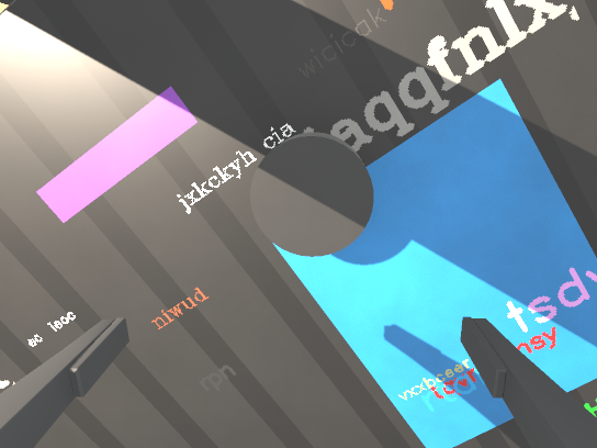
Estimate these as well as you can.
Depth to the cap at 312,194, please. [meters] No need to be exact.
0.17 m
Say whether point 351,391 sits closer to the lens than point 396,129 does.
No
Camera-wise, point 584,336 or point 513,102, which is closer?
Point 513,102
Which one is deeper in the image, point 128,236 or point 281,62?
Point 128,236
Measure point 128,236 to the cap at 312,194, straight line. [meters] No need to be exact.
0.11 m
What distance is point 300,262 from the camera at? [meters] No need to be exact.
0.21 m
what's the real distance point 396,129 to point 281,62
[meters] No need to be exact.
0.06 m
